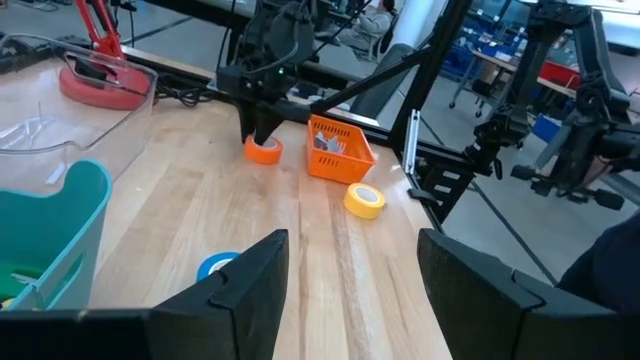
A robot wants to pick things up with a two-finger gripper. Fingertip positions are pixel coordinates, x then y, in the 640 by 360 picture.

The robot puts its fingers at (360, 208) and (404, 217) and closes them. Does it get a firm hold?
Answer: No

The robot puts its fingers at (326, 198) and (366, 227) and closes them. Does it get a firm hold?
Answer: No

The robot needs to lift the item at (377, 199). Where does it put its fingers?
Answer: [[338, 193], [386, 215]]

